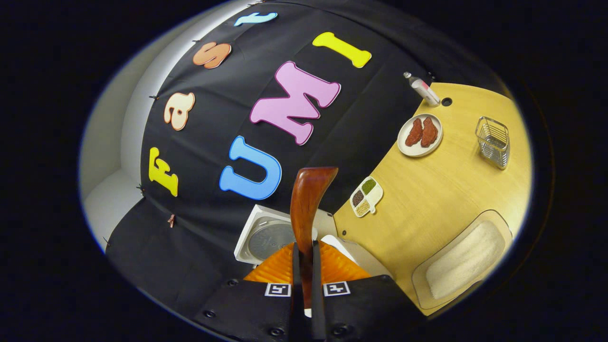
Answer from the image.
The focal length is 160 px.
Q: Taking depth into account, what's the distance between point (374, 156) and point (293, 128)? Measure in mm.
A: 415
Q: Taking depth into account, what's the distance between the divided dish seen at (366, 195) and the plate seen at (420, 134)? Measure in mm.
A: 356
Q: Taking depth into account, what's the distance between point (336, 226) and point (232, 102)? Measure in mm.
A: 831
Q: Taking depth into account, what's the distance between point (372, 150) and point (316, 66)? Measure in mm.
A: 523
